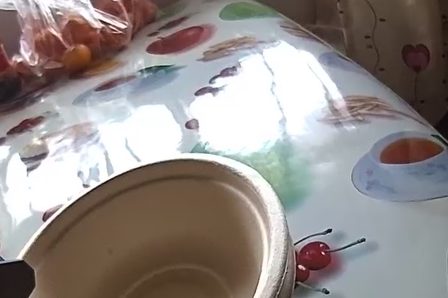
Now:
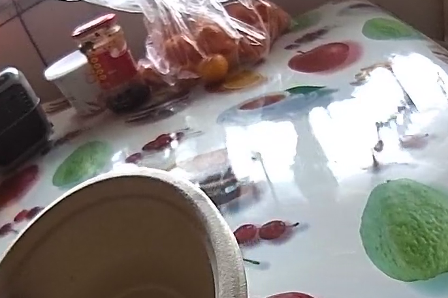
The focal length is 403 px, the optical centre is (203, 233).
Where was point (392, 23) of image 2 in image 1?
[251, 6]
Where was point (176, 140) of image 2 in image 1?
[36, 123]
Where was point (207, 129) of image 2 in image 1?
[64, 111]
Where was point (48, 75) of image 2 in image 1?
out of view
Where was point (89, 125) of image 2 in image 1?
out of view
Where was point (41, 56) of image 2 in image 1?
out of view
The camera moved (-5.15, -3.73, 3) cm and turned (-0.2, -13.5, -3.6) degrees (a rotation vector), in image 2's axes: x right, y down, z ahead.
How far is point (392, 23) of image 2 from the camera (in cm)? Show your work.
Same point in image 1: (251, 6)
Lens distortion: too large to triangulate
Estimated depth ≈ 44.8 cm
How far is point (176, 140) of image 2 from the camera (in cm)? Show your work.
Same point in image 1: (36, 123)
Lens distortion: too large to triangulate
Estimated depth ≈ 42.5 cm
